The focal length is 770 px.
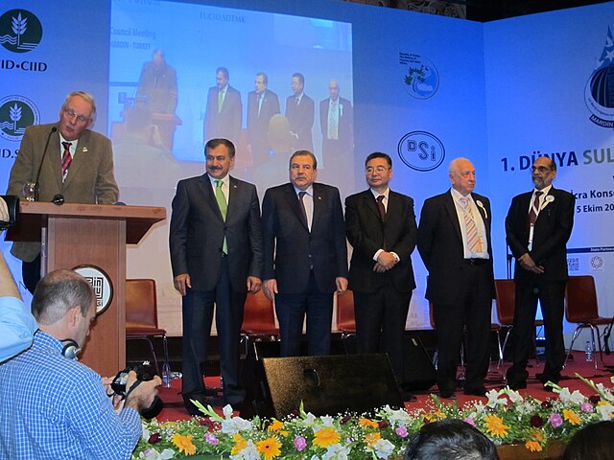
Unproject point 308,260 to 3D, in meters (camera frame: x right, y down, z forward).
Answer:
(0.01, 0.19, 4.73)

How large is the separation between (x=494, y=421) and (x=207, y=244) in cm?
228

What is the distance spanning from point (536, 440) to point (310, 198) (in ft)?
8.21

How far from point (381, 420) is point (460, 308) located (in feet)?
8.18

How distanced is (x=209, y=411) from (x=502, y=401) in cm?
114

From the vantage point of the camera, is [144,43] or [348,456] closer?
[348,456]

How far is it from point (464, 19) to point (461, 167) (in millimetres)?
4493

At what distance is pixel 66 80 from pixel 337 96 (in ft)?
8.64

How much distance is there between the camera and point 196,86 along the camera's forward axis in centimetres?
718

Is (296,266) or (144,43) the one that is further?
(144,43)

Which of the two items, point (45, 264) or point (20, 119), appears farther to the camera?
point (20, 119)

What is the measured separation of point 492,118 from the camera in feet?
28.9

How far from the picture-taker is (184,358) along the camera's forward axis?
4.45 m

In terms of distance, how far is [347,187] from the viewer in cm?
772

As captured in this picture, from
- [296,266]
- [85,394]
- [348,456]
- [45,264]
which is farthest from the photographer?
[296,266]

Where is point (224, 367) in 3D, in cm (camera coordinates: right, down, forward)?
(-47, 79, 442)

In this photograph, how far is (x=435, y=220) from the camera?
530 centimetres

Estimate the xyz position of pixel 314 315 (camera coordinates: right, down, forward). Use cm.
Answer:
(4, 53, 476)

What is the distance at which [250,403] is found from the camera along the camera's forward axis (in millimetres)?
3482

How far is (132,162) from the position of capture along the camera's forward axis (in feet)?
22.7

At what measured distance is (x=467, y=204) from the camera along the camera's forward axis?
535cm

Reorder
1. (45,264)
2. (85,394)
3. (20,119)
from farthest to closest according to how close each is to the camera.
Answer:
1. (20,119)
2. (45,264)
3. (85,394)

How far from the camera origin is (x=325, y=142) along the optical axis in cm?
769
